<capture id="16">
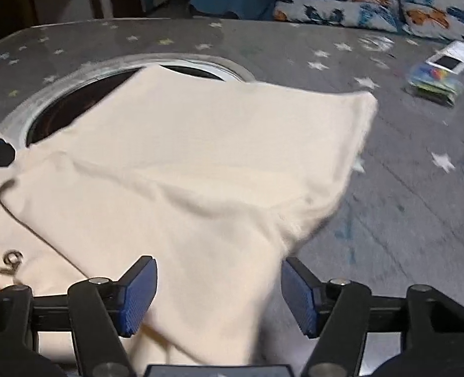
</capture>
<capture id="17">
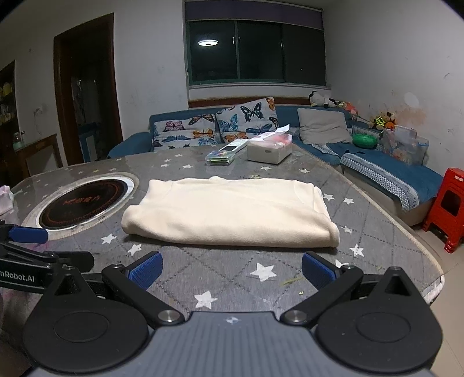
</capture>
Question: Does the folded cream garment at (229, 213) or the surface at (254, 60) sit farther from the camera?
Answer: The surface at (254, 60)

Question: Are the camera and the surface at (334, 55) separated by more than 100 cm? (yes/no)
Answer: Yes

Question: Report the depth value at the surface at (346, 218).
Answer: ~30.1 cm

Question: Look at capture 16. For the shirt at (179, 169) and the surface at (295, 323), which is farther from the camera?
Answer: The shirt at (179, 169)

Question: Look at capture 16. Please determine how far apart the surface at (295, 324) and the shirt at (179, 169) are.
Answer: ~16.0 cm

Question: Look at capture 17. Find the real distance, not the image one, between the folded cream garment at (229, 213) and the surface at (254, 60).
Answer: ~307.3 cm

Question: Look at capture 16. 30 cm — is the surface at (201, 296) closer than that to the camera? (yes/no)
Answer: Yes

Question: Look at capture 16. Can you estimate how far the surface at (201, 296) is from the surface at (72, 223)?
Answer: ~11.4 cm

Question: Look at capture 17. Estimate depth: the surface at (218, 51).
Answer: ~246.5 cm

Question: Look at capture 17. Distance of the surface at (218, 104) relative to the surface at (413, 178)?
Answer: ~212.0 cm

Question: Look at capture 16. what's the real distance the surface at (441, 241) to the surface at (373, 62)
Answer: ~31.8 cm

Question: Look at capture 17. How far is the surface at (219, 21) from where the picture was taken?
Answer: ~223.9 cm

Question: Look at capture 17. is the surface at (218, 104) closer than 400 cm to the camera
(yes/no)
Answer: Yes

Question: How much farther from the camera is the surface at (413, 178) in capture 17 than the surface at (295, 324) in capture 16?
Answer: 97.1 cm

